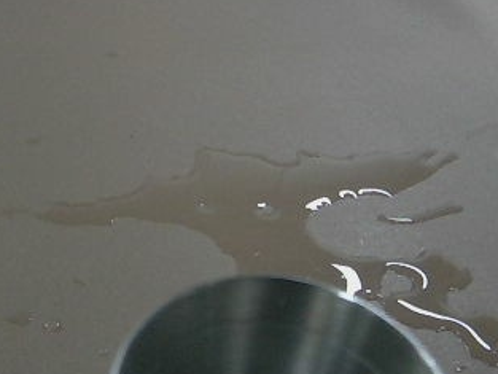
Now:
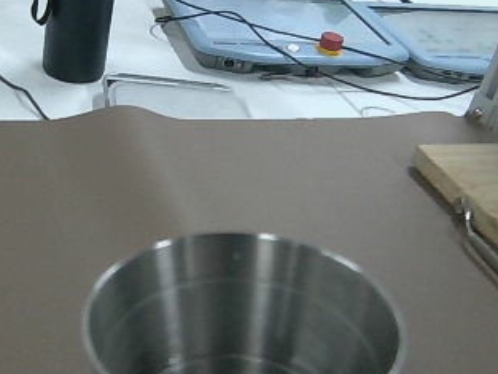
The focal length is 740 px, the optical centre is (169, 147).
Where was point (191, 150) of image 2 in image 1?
out of view
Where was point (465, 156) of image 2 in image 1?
out of view
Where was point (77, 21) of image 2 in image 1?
out of view
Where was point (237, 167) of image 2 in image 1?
out of view
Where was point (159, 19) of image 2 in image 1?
out of view
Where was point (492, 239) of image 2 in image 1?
out of view
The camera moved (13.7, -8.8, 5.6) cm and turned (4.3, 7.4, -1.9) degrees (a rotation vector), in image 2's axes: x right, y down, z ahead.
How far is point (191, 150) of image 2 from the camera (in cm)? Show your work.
In image 1: out of view, so can't triangulate
Depth ≈ 52.8 cm
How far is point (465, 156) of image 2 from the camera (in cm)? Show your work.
In image 1: out of view, so can't triangulate
Depth ≈ 55.6 cm
